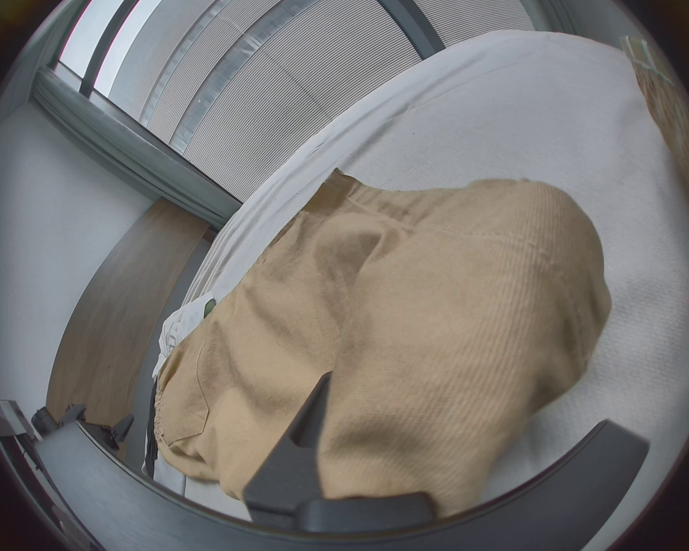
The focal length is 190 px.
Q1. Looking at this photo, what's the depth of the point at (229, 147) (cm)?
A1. 85.4 cm

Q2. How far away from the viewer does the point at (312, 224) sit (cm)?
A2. 23.5 cm

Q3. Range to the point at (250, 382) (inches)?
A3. 6.0 in

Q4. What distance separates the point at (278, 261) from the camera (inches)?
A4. 9.0 in

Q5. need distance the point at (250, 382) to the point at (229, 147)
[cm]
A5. 122.3 cm

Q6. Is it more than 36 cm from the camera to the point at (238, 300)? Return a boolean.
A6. false

